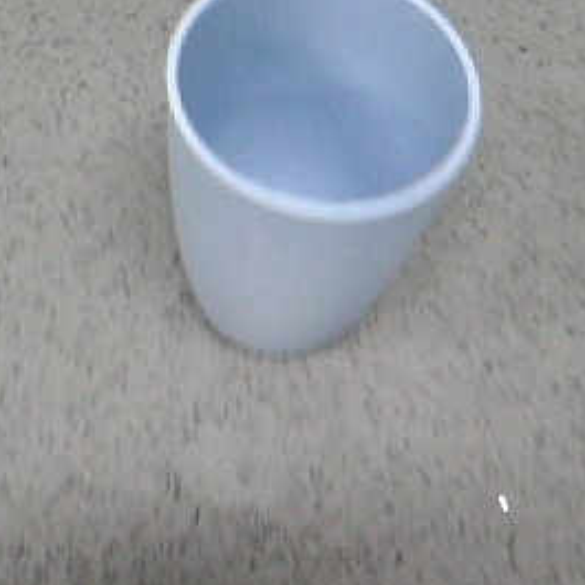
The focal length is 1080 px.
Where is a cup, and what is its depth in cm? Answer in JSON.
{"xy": [321, 84], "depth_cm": 31.8}
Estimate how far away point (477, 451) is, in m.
0.324
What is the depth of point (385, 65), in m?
0.303
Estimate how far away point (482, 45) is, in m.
0.419
